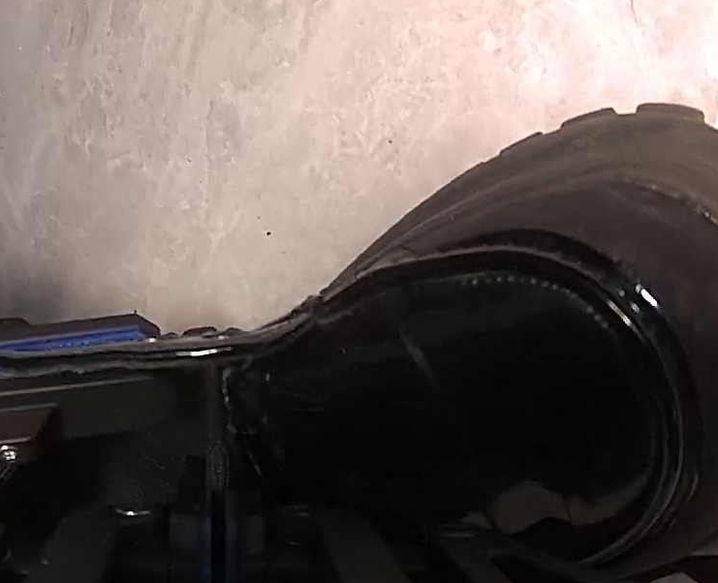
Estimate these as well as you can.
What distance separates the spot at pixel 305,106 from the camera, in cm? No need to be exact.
20

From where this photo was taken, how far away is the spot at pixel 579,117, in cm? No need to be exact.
15

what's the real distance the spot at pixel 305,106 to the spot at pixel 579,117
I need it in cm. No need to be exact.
8

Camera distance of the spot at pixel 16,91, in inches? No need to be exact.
10

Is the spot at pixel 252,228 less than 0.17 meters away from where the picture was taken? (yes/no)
No.

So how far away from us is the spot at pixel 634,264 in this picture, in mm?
97

